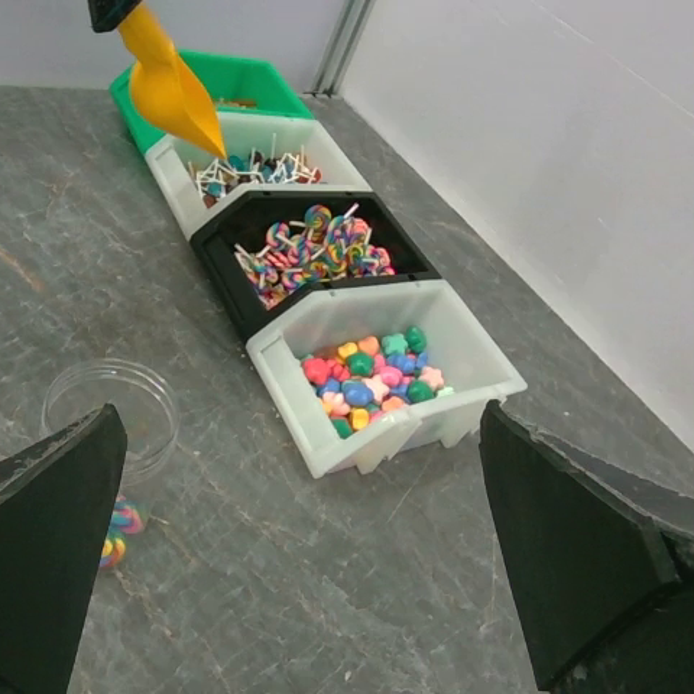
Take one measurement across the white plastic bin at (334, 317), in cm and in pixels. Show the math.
True size ~ 13.4 cm
Edge pixels: (345, 289), (426, 443)
Size in the image = sqrt((426 - 345)**2 + (443 - 289)**2) = 174 px
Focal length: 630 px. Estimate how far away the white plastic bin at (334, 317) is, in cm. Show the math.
Distance from the camera = focal length * true size / size in the image = 630 * 13.4 / 174 = 48.5 cm
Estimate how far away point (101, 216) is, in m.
0.557
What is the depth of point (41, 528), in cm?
10.2
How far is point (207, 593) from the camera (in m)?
0.368
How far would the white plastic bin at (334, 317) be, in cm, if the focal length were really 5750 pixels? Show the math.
Distance from the camera = focal length * true size / size in the image = 5750 * 13.4 / 174 = 442.8 cm
